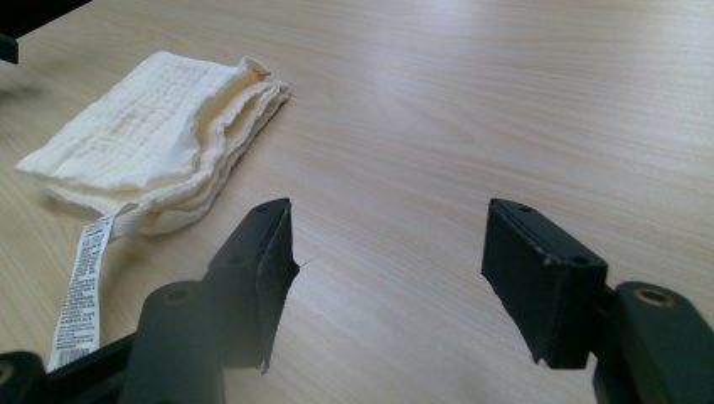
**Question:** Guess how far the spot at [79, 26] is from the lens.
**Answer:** 0.475 m

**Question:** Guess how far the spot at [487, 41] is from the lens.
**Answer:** 0.277 m

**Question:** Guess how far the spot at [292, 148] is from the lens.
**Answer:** 0.238 m

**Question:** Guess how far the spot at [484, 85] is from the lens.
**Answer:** 0.245 m

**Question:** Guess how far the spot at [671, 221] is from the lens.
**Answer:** 0.161 m

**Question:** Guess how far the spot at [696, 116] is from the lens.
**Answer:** 0.195 m

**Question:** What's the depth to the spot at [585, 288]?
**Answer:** 0.066 m

